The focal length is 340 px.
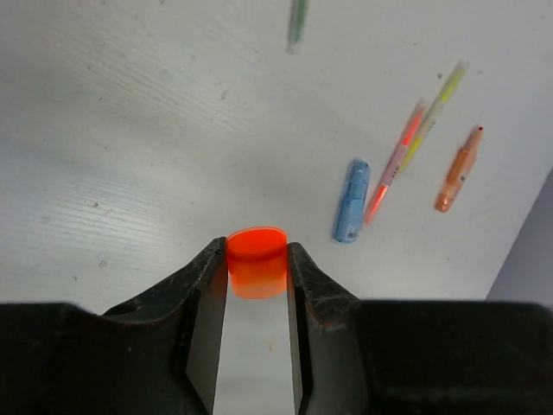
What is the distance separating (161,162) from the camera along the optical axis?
244 mm

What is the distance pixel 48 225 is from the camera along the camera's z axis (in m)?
0.22

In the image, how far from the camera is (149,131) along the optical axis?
9.17 inches

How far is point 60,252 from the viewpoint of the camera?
8.98 inches

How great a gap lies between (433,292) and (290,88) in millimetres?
392

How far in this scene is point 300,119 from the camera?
29.1 centimetres

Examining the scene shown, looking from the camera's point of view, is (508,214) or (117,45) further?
(508,214)

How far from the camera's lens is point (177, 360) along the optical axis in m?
0.07

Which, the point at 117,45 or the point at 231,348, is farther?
the point at 231,348

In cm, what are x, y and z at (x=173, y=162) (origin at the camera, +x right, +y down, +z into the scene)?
(-7.1, -3.5, 24.8)

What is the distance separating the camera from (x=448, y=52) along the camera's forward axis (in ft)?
1.18

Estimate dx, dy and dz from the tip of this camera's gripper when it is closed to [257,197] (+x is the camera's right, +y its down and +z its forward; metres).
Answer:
(-0.005, -0.028, 0.146)

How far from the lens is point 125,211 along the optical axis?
9.52 inches

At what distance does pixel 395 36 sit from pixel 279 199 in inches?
7.40

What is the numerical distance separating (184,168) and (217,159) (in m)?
0.03

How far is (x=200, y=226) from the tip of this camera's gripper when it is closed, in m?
0.14

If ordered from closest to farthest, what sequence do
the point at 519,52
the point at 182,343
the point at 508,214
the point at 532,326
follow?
the point at 532,326 < the point at 182,343 < the point at 519,52 < the point at 508,214

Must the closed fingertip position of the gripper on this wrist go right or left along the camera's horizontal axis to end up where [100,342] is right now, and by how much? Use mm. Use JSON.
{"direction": "left", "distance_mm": 16}

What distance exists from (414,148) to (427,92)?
2.37 inches

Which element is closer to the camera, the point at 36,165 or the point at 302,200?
the point at 36,165

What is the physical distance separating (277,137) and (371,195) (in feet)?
0.46

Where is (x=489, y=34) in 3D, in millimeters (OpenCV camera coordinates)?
(251, -202, 384)

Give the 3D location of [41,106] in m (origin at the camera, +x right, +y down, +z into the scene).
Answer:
(-0.135, -0.061, 0.198)

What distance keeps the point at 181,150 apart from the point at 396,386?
9.40 inches

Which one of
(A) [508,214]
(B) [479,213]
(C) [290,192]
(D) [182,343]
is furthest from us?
(A) [508,214]

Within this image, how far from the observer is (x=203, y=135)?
0.25 meters

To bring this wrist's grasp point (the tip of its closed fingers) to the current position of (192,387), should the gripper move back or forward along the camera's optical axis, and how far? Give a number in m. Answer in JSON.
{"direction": "back", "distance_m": 0.072}
